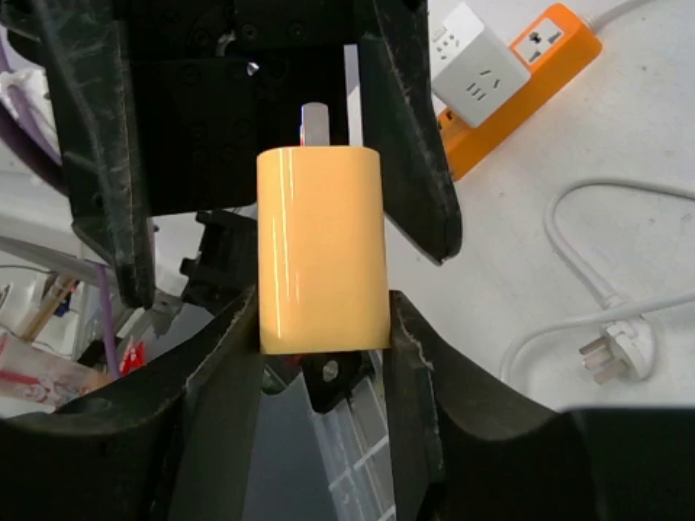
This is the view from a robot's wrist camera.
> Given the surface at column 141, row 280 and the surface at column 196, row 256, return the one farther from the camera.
surface at column 196, row 256
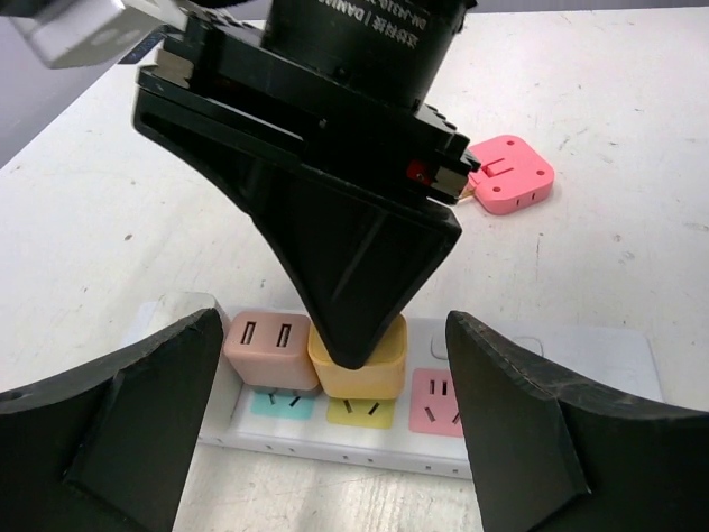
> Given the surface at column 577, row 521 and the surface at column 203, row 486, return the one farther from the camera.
surface at column 203, row 486
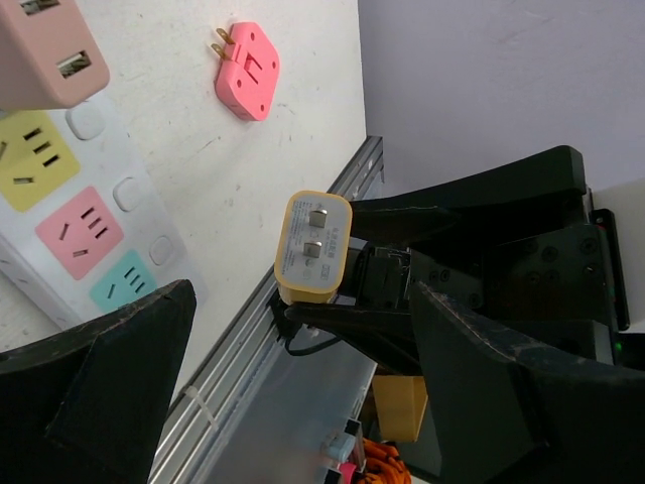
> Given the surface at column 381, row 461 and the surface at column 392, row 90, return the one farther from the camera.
surface at column 381, row 461
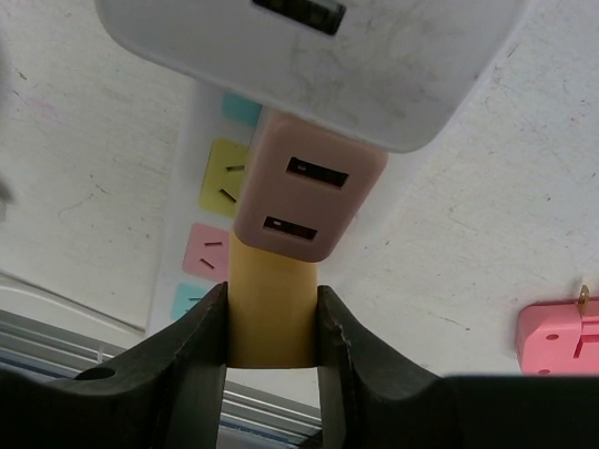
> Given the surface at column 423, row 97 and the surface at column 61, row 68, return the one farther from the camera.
surface at column 61, row 68
